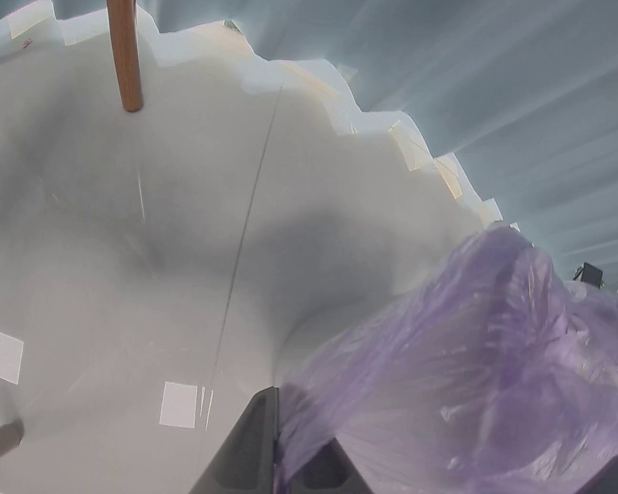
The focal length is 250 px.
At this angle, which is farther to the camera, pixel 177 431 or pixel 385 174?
pixel 385 174

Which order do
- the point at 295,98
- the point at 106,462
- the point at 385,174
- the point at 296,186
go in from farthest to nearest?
the point at 385,174
the point at 295,98
the point at 296,186
the point at 106,462

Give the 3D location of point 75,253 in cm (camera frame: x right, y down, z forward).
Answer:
(-23.7, 0.3, 18.7)

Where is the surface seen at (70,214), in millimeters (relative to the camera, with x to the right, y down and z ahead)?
(-251, -39, 190)

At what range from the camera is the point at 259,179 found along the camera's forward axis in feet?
1.032

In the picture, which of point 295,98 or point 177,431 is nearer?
point 177,431

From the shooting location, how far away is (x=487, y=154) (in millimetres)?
518

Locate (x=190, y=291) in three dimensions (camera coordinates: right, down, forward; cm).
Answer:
(-12.4, 4.7, 23.9)

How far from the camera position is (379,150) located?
0.467m

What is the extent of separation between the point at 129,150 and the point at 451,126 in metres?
0.556

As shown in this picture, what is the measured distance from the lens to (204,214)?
267 mm

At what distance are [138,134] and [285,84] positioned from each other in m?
0.266

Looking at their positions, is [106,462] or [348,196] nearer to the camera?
[106,462]

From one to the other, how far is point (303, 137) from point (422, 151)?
1.121 ft

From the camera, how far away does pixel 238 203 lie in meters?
0.292

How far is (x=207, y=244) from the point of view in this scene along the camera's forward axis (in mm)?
261

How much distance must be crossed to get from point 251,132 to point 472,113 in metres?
0.416

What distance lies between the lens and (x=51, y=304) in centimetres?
16.2

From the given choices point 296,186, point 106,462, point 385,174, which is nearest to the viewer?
point 106,462

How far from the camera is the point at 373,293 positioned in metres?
0.367

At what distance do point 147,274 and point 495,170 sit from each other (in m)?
0.729

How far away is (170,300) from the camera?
0.227 m
